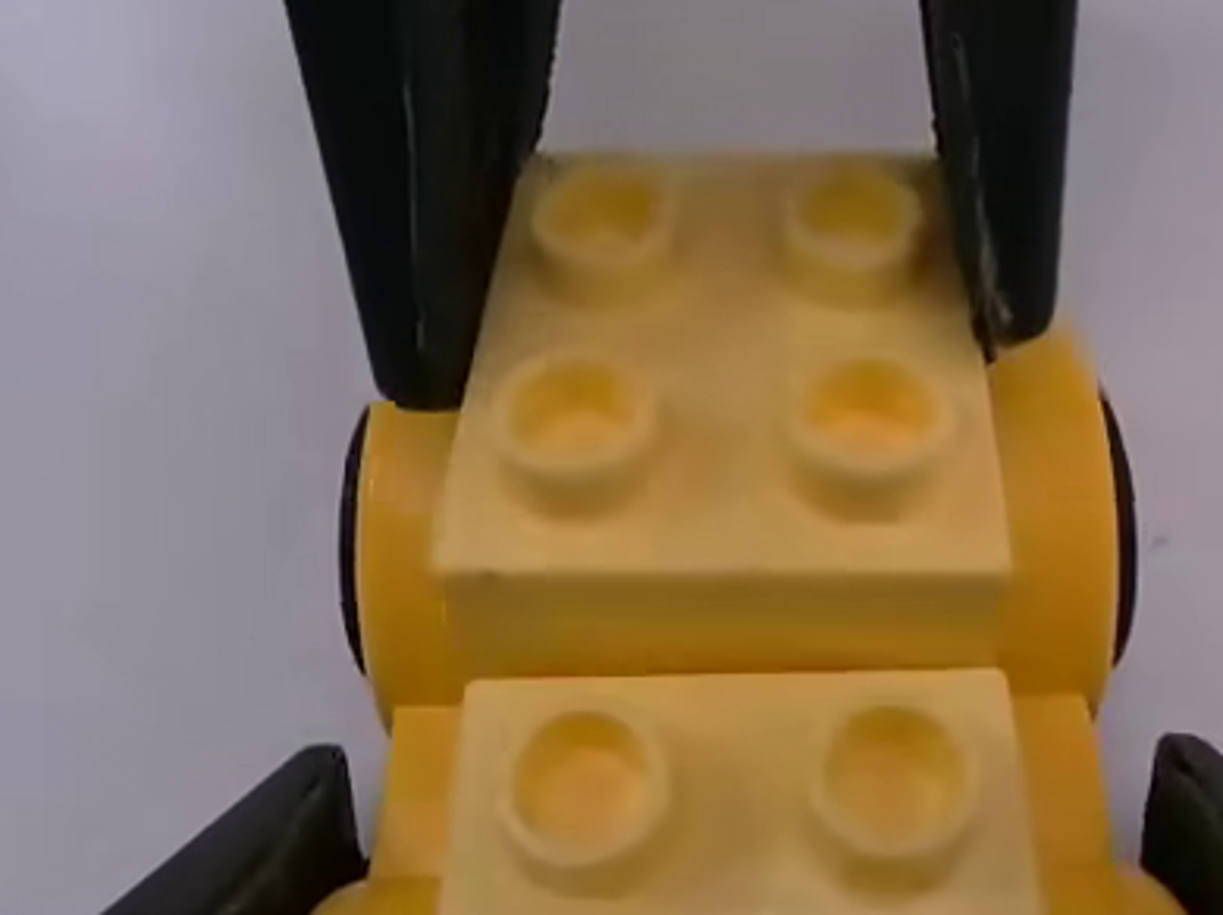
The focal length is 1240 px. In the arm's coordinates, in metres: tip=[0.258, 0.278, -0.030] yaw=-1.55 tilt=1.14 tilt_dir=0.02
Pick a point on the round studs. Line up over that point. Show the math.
Round studs: pixel (870, 415)
Going straight down, the gripper lands at: (759, 816)
Error right in the image: about 0.007 m
Error up in the image: about 0.013 m
Image right, in the arm's axes = (cos(yaw), sin(yaw)) = (cos(-1.55), sin(-1.55)) = (0.021, -1.000)
Image up, in the arm's axes = (-sin(yaw), cos(yaw)) = (1.000, 0.021)
Move = error right * image right + error up * image up = 0.007 * (0.021, -1.000) + 0.013 * (1.000, 0.021) = (0.013, -0.007) m
Target = tip + move = (0.258, 0.278) + (0.013, -0.007) = (0.271, 0.271) m
Distance to move = sqrt(0.013^2 + (-0.007)^2) = 0.015 m
Lined up before the move (within 0.02 m)? 0.015 < 0.02, so yes
